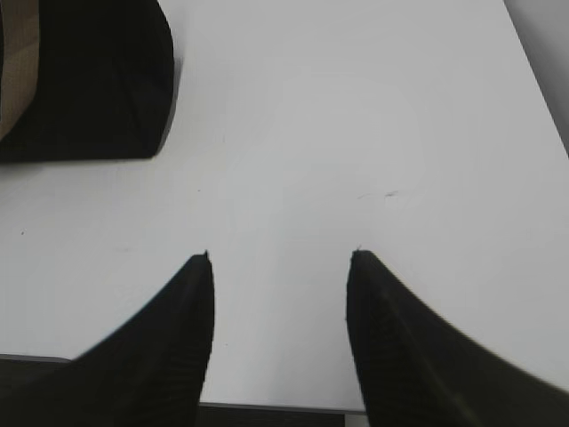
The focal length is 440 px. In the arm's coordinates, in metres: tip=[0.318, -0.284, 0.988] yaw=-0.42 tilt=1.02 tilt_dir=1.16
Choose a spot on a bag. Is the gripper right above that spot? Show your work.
Bag: pixel (89, 80)
Spot straight below the gripper: (283, 408)
Gap right in the image: about -0.143 m
Gap up in the image: about 0.217 m
Image right, in the arm's axes = (cos(yaw), sin(yaw)) = (cos(-0.42), sin(-0.42)) = (0.913, -0.408)
Image up, in the arm's axes = (-sin(yaw), cos(yaw)) = (0.408, 0.913)
Move = gap right * image right + gap up * image up = -0.143 * (0.913, -0.408) + 0.217 * (0.408, 0.913) = (-0.042, 0.256) m
Goal = tip + move = (0.318, -0.284) + (-0.042, 0.256) = (0.276, -0.028) m
Distance to move = sqrt((-0.042)^2 + 0.256^2) = 0.259 m
Lined up (within 0.02 m)? 0.259 >= 0.02, so no
